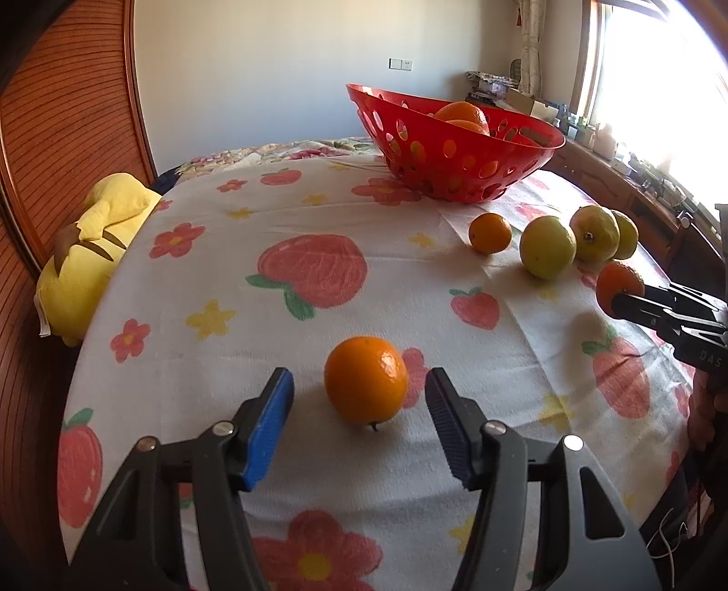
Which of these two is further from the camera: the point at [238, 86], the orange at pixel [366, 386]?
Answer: The point at [238, 86]
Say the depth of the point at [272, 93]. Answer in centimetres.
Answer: 145.8 cm
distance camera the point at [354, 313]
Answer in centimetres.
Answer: 16.3 cm
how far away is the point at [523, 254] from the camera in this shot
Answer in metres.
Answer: 0.186 m
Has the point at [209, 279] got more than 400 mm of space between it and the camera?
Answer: No
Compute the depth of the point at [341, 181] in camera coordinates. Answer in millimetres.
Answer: 287 mm
